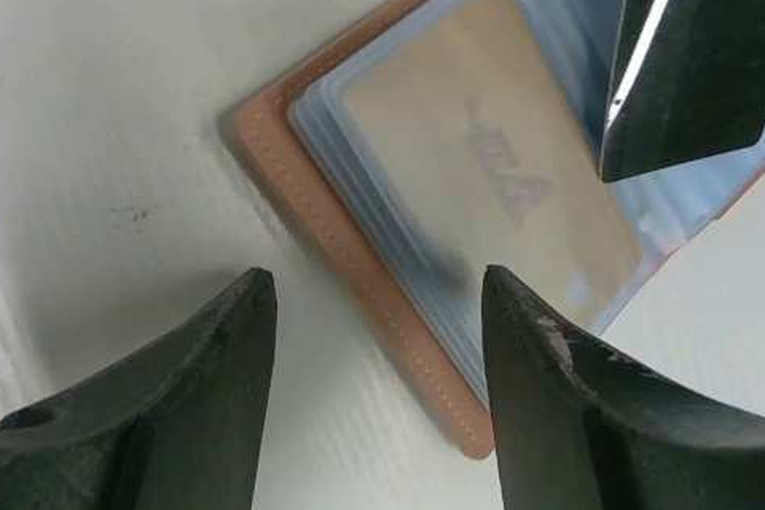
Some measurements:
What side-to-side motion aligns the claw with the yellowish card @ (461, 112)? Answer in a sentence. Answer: The off-center distance of the yellowish card @ (461, 112) from the gripper centerline is 0.8 inches right.
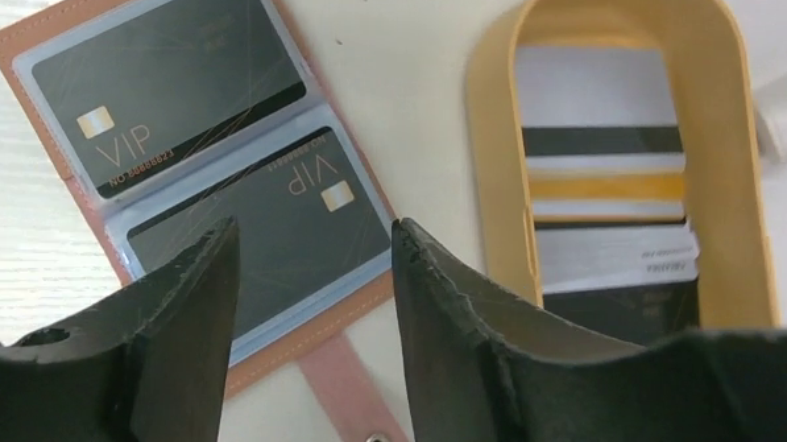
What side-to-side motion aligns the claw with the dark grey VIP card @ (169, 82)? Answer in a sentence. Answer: The off-center distance of the dark grey VIP card @ (169, 82) from the gripper centerline is 2.1 inches left.
